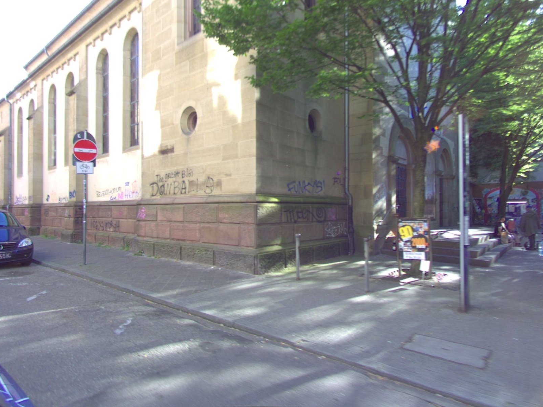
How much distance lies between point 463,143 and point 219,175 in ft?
17.5

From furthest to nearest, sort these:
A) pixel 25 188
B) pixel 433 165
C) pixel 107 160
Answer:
1. pixel 25 188
2. pixel 433 165
3. pixel 107 160

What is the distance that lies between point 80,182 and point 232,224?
9978mm

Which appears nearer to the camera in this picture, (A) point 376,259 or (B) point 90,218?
(A) point 376,259

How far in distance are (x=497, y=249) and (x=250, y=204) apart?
8.63m

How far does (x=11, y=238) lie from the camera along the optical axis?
9092 mm

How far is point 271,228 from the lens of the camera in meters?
7.78

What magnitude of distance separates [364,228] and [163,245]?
602cm

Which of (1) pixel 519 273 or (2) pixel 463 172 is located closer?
(2) pixel 463 172

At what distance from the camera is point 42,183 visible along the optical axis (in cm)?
1849

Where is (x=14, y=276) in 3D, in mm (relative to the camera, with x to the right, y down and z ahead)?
(-6361, 1773, 8238)

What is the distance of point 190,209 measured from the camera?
8.88 meters

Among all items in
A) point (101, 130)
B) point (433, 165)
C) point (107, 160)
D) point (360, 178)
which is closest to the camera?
point (360, 178)

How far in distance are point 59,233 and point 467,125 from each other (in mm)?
17532

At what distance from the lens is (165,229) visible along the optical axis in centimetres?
963

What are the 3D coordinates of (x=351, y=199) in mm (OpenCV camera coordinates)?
(2504, -121, 10706)

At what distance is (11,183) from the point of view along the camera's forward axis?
2233 centimetres

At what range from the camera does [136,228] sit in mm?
10618

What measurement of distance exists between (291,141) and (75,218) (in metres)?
10.6

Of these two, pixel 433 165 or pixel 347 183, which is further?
pixel 433 165

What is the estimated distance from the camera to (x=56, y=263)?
9.89m

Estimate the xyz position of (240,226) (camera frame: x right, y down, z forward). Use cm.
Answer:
(-71, 51, 775)

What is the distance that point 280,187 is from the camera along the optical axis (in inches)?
325
